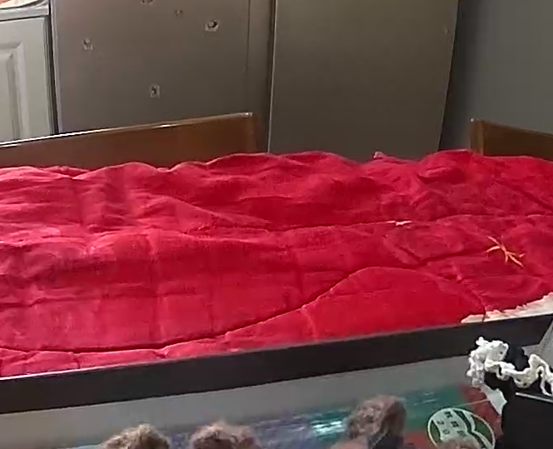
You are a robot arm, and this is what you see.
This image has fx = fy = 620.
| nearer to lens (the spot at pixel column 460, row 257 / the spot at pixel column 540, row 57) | spot at pixel column 460, row 257 |
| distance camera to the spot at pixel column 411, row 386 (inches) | 9.8 |
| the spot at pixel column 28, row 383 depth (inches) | 7.8 |
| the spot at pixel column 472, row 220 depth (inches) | 17.3 |
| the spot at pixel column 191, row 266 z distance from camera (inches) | 13.5 |
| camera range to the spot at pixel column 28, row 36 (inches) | 56.9 |
